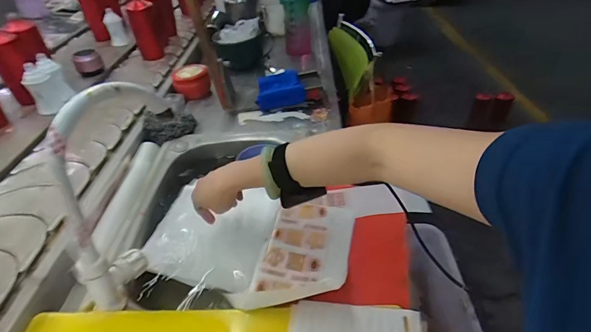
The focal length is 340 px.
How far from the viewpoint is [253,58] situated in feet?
3.70

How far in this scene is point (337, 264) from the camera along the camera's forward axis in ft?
1.67

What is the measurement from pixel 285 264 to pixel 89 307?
285 millimetres

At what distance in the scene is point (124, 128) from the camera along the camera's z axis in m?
0.82

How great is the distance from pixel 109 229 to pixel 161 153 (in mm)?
229

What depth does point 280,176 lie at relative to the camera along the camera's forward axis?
17.86 inches

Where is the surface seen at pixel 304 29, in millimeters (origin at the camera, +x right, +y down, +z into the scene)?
(32, -472, 1182)

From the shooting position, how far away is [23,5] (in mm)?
1650

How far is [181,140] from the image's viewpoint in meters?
0.82

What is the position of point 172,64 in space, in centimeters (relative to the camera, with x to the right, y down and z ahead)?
(-41.4, -34.1, 114.5)

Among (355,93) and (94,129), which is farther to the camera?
(355,93)

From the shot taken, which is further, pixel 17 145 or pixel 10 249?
pixel 17 145

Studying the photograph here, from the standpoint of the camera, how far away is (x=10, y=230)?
585 mm

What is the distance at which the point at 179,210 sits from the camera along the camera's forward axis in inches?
26.53

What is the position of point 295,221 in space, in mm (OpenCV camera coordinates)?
(0, 95, 578)

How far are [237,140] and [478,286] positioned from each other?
0.84m

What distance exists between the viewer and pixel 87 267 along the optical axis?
0.44m

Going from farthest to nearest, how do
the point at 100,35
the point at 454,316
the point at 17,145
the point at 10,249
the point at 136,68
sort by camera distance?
the point at 100,35 → the point at 136,68 → the point at 454,316 → the point at 17,145 → the point at 10,249

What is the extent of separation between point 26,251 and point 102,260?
200 mm

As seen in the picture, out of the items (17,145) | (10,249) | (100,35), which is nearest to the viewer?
(10,249)

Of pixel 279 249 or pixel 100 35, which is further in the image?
pixel 100 35

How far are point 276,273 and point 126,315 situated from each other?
20.8 cm

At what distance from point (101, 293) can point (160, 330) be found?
0.318 ft
